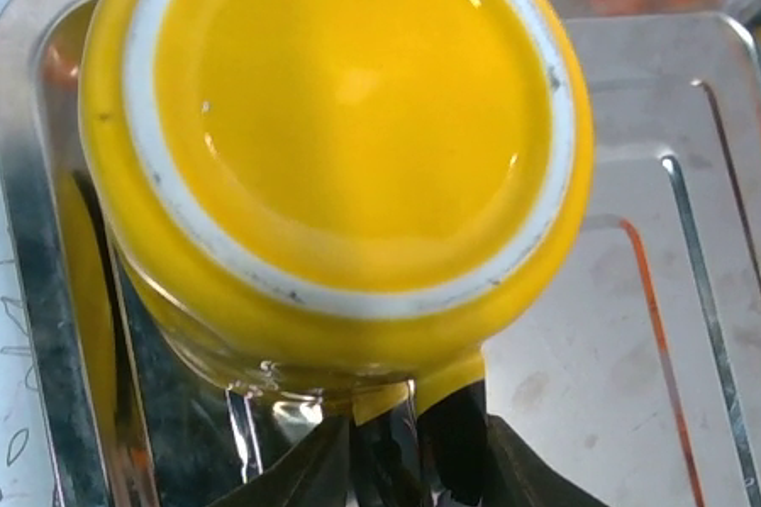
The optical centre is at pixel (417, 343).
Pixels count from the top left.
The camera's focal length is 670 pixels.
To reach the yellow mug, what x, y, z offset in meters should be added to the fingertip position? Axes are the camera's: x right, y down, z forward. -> (-0.010, -0.050, -0.050)
